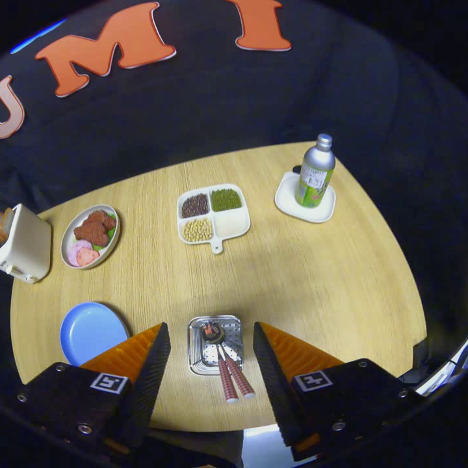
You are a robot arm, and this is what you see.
<question>A vertical line starts at the photo's centre and slides sideways. To reach a side edge without ever crossing the blue plate at x=93, y=330, which way should it slide, right or left?</question>
<answer>right</answer>
<question>Looking at this photo's reflection in a mirror, which side of the picture is the blue plate at x=93, y=330 on, right or left?</question>
<answer>right</answer>
